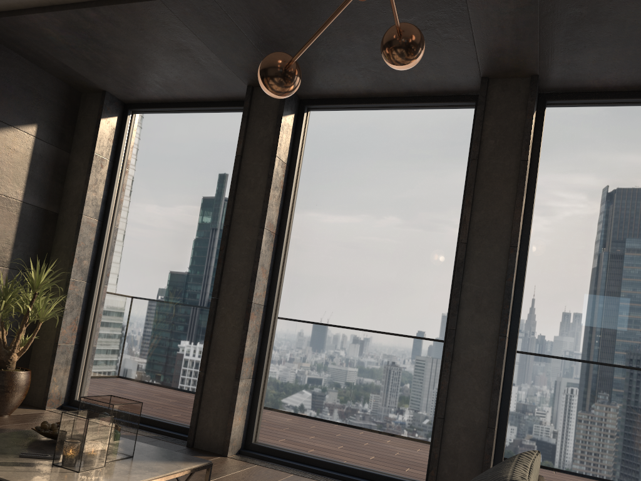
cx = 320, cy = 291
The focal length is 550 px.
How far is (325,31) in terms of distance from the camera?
3.64m

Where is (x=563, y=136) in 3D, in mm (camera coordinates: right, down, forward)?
(1735, -1108, 3953)

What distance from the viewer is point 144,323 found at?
5.07 metres

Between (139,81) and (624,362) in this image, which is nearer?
(624,362)

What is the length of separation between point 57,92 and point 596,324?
4.96 metres

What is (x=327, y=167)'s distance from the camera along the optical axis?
4.60 m

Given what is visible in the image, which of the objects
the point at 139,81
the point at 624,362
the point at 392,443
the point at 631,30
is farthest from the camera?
the point at 139,81

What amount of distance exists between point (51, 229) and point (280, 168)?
2.35 m

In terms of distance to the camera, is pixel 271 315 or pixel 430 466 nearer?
pixel 430 466

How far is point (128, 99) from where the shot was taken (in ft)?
17.6

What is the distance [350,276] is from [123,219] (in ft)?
7.87

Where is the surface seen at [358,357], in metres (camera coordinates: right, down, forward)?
(0.30, 0.51, 4.28)

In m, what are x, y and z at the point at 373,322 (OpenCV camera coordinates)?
(0.41, 0.24, 4.28)

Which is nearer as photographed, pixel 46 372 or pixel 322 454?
pixel 322 454

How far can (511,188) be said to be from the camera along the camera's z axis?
3.77 metres

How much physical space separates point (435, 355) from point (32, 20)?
388cm

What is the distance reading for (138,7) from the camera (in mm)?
3706

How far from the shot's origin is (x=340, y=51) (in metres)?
3.87

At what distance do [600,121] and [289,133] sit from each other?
2.35 metres

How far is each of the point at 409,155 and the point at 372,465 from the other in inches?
94.6

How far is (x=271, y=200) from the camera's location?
4467 millimetres

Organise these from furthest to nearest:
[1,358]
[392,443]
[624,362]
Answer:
1. [1,358]
2. [392,443]
3. [624,362]

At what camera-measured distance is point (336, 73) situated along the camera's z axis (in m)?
4.20
